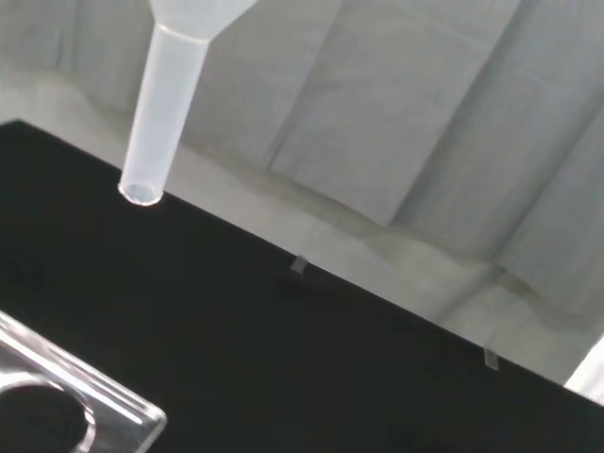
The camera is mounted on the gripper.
Give the range difference of the spot at <384, 305> relative to the spot at <3, 220>. Approximately 7 inches
Give the range difference of the spot at <444, 158> relative to the spot at <42, 140>. Approximately 8 inches
Give the range difference of the spot at <529, 245> relative to the spot at <161, 230>. Approximately 13 inches
